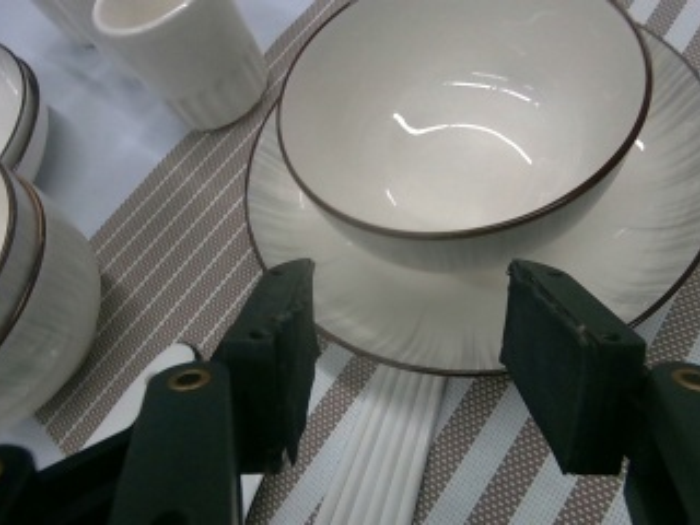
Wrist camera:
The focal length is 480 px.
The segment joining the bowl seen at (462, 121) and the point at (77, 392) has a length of 21.1 centimeters.
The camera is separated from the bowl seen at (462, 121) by 19.9 centimeters.
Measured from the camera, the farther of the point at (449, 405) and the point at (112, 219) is the point at (112, 219).
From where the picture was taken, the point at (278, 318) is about 7.8 centimeters away.
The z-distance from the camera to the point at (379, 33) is 18.3 centimeters.
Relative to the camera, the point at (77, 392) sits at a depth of 22.1 centimeters.
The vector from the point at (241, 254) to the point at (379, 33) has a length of 11.6 centimeters.
